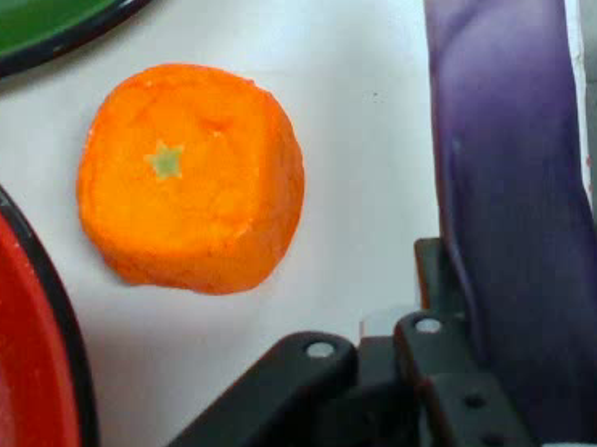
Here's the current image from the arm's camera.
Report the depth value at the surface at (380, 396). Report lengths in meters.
0.144 m or so.
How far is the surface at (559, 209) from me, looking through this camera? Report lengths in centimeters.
About 16.9 cm from the camera.
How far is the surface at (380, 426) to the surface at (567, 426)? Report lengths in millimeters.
That's roughly 34 mm.
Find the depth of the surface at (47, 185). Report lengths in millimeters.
Approximately 299 mm.
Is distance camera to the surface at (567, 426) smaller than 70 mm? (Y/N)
N
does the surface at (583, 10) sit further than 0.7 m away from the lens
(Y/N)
Y
